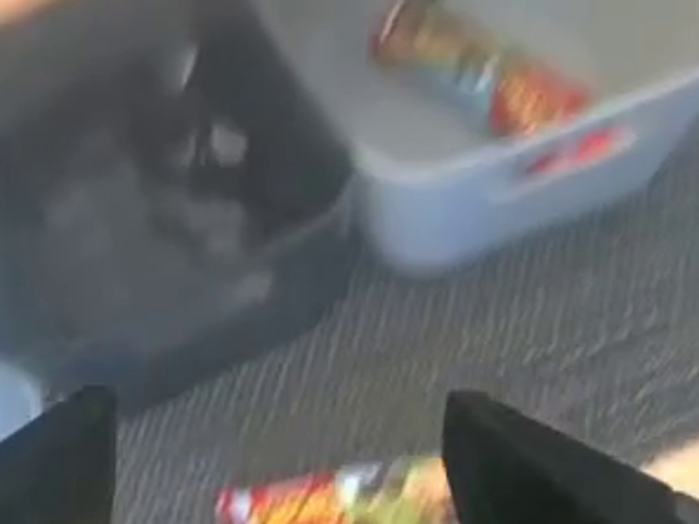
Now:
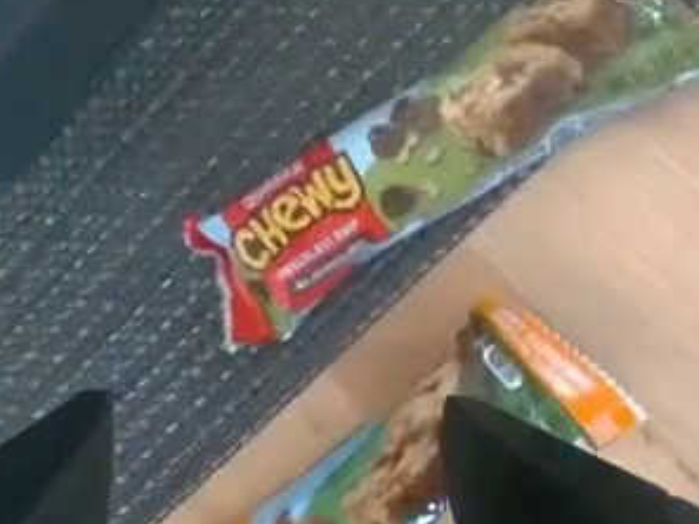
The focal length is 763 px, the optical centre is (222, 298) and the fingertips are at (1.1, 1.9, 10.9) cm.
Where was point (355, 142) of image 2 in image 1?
[349, 483]
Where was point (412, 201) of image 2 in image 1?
out of view
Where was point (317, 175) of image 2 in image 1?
[318, 494]
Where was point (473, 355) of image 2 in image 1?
out of view
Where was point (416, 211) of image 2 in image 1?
out of view
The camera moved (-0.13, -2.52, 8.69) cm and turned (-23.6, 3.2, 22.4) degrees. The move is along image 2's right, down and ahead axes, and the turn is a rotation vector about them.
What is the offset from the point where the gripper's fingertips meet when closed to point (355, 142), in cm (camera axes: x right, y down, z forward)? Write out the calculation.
Same point in image 1: (349, 483)
Lens distortion: small
Without the rotation = (349, 483) rotated by (23.6, -3.2, -22.4) degrees = (305, 118)
Parallax in x = 305 - 355 = -50 px
Pixels from centre = 305 - 222 = 83 px
Depth = (focal length * move right - pixels from centre * move ahead) / parallax = (763 * (-0.13) - 83 * 8.69) / (-50) = (-99.19 - 721.27) / (-50) = -820.46 / (-50) = 16.4 cm
Right of the camera = (x - centre x) * depth / focal length = (355 - 222) * 16.4 / 763 = 2.9 cm
Down from the camera = (y - centre y) * depth / focal length = (142 - 298) * 16.4 / 763 = -3.4 cm
From the fingertips = (right, down, depth) - fingertips = (2.9, -3.4, 16.4) - (1.1, 1.9, 10.9) = (1.8, -5.3, 5.5) cm
Between the fingers? no
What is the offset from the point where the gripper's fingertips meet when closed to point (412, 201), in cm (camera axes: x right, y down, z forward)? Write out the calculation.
Same point in image 1: out of view, so can't triangulate
Depth ~ 17.0 cm
Right of the camera = (x - centre x) * depth / focal length = (412 - 222) * 17.0 / 763 = 4.2 cm
Down from the camera = (y - centre y) * depth / focal length = (201 - 298) * 17.0 / 763 = -2.2 cm
From the fingertips = (right, down, depth) - fingertips = (4.2, -2.2, 17.0) - (1.1, 1.9, 10.9) = (3.1, -4.1, 6.1) cm
Between the fingers? no
